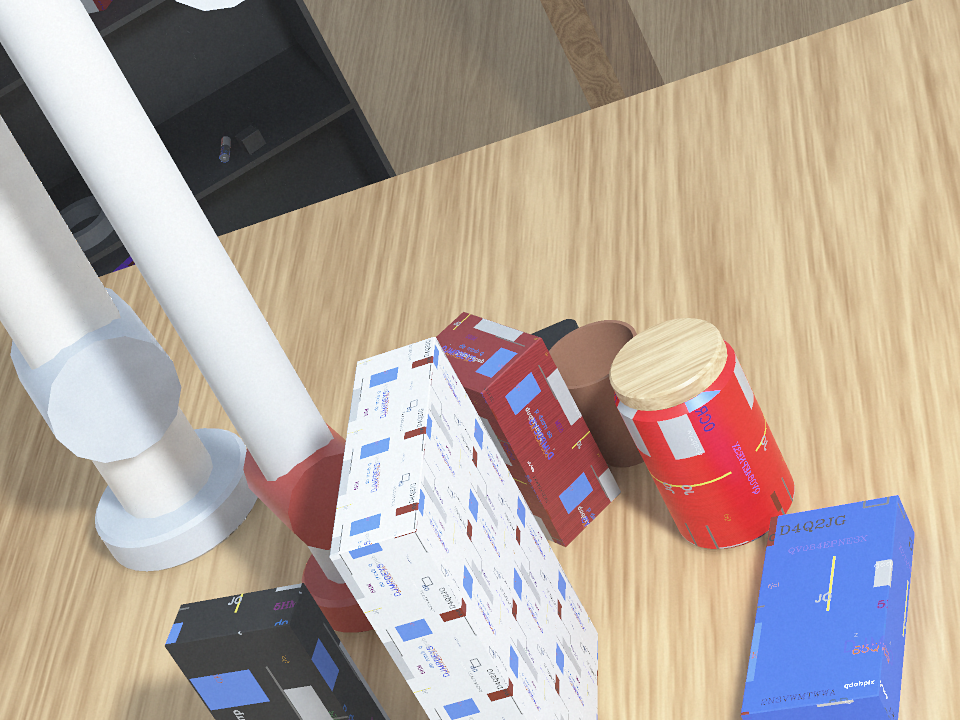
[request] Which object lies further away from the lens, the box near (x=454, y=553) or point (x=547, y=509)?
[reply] Point (x=547, y=509).
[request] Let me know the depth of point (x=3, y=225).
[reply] It's roughly 1.83 meters from the lens.
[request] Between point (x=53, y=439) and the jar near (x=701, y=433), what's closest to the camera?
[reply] I'd say the jar near (x=701, y=433).
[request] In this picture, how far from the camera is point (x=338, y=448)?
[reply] Its depth is about 1.75 meters.
